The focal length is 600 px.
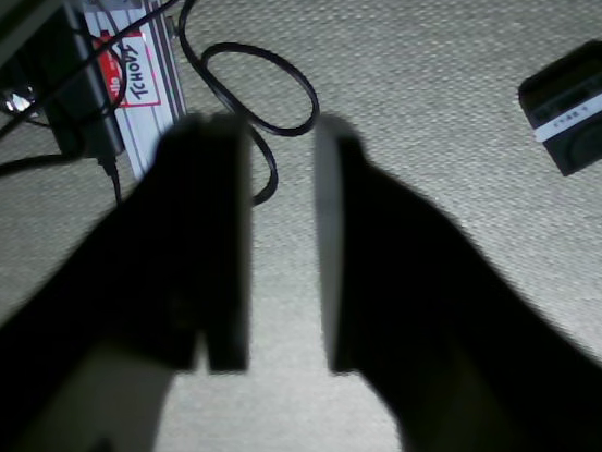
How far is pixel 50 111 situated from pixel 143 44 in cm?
13.7

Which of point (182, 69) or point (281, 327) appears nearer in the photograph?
point (182, 69)

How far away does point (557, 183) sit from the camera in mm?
733

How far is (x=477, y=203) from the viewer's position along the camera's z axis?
755mm

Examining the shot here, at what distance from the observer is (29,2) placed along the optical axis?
1.098 ft

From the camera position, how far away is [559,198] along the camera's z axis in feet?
2.45

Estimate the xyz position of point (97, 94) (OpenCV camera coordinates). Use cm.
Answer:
(-21.3, -13.8, 61.2)

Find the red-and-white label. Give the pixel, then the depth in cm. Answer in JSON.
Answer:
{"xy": [138, 68], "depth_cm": 59.0}

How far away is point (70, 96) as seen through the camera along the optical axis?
61.2 cm

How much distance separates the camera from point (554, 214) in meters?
0.76

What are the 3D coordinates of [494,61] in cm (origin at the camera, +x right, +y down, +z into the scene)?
(20.5, -17.6, 63.6)

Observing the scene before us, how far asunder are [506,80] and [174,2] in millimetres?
361

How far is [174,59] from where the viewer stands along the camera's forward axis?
633mm

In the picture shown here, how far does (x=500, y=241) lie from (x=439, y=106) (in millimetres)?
222

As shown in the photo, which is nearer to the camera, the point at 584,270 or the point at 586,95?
the point at 586,95

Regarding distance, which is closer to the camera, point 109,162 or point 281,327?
point 109,162

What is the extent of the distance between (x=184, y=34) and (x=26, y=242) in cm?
41.3

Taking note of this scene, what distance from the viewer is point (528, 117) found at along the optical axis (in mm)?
647
